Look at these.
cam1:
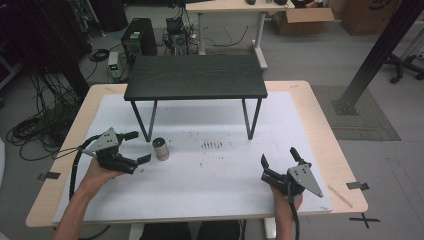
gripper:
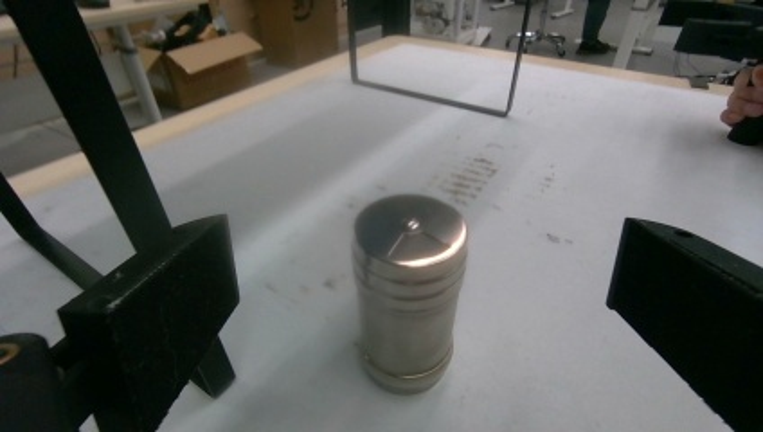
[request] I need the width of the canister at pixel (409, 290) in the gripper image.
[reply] roughly 0.035 m
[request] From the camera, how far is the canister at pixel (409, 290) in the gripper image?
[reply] roughly 0.128 m
